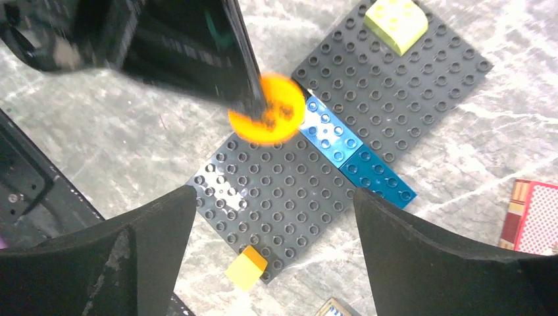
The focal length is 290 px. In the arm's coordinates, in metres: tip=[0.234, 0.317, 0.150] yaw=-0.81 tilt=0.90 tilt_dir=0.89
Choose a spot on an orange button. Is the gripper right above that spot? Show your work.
Orange button: pixel (270, 131)
Going straight down, the gripper lands at: (298, 178)
Gap right in the picture ≈ -0.008 m
Gap up in the picture ≈ 0.035 m
Picture right, in the arm's axes = (cos(yaw), sin(yaw)) = (cos(-0.81), sin(-0.81)) = (0.689, -0.724)
Picture up, in the arm's axes = (-sin(yaw), cos(yaw)) = (0.724, 0.689)
Move = gap right × picture right + gap up × picture up = -0.008 × (0.689, -0.724) + 0.035 × (0.724, 0.689) = (0.020, 0.030) m
Goal = tip + move = (0.234, 0.317) + (0.020, 0.030) = (0.254, 0.347) m
Length of the move = √(0.020² + 0.030²) = 0.036 m
Lined up (within 0.02 m)? 0.036 ≥ 0.02, so no
